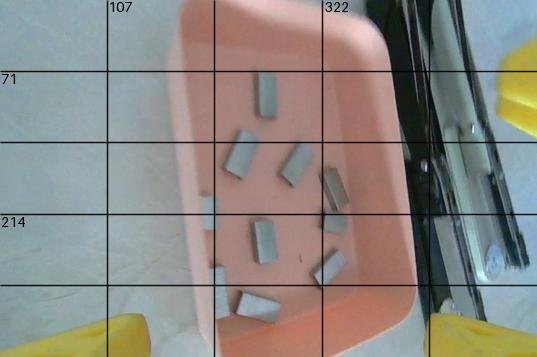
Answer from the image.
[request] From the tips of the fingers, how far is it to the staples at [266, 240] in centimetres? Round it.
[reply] about 12cm
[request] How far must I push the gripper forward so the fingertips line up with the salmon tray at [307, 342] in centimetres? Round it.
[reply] about 7cm
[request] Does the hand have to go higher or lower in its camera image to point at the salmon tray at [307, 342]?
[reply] down
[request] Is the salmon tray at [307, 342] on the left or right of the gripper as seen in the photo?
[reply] right
